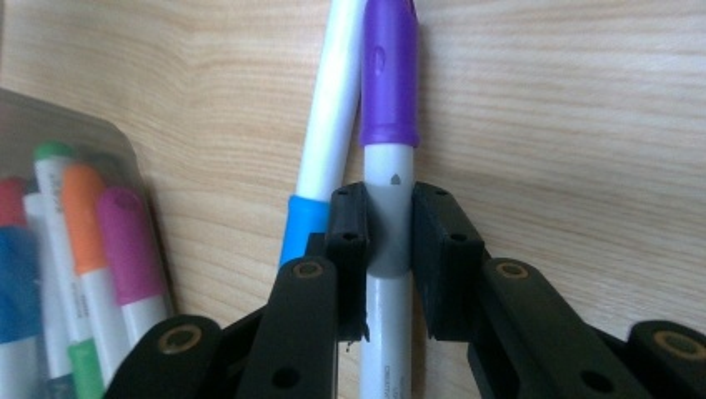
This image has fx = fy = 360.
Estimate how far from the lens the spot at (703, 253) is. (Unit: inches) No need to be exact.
4 in
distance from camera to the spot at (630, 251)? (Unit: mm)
94 mm
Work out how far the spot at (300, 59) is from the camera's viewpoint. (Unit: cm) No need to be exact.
13 cm
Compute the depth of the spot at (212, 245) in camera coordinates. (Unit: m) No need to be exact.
0.15 m
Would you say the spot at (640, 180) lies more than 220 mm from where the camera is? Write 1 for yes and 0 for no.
0
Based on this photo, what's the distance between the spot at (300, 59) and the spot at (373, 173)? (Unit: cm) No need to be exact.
7 cm
